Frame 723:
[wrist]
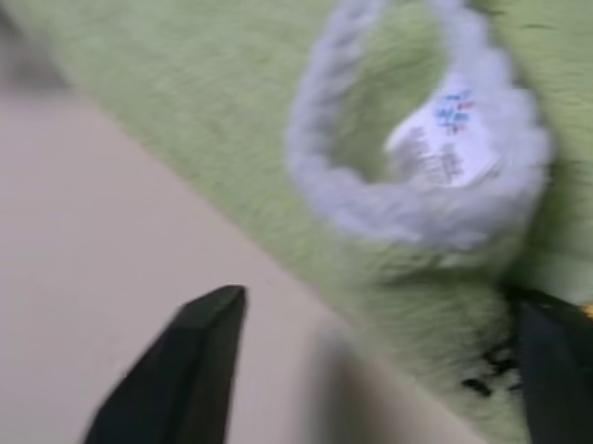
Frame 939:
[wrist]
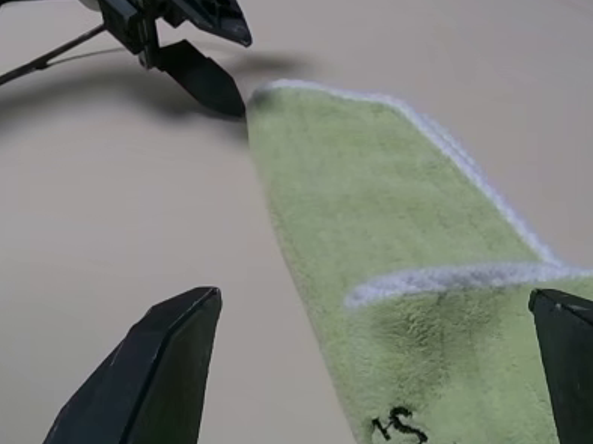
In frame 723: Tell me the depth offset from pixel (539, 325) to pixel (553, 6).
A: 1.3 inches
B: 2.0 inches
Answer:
B
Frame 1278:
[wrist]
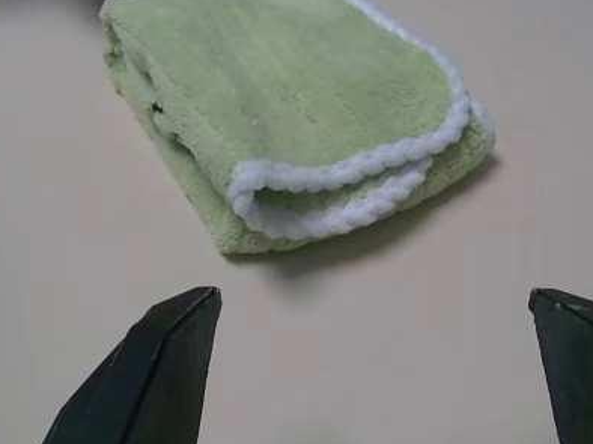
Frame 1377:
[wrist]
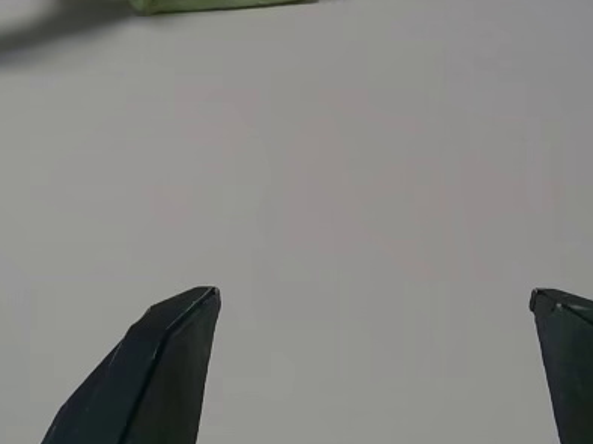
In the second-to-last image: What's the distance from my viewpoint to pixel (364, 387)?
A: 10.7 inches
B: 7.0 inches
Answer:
B
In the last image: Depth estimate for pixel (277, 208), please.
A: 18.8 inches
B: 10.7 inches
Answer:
B
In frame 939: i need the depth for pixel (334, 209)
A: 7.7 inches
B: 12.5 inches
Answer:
B
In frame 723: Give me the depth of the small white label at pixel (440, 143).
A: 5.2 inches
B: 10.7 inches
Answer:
A
